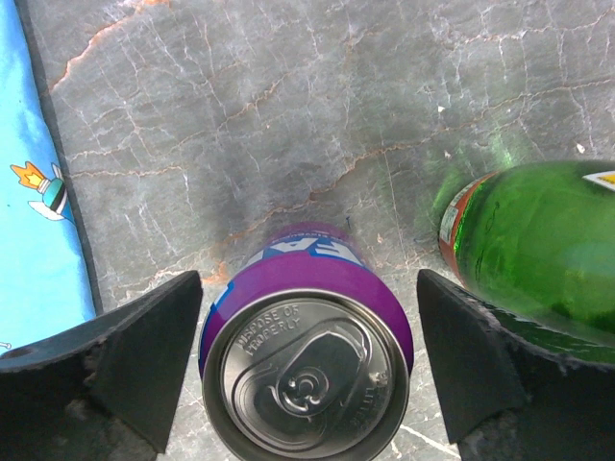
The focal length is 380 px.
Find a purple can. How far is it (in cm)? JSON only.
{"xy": [306, 331], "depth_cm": 9.5}
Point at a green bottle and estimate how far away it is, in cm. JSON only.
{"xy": [538, 244], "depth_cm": 11.7}
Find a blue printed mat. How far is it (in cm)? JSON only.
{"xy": [34, 221], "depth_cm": 19.3}
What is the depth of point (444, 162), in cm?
20.0
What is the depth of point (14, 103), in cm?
18.4
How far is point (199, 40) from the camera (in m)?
0.193
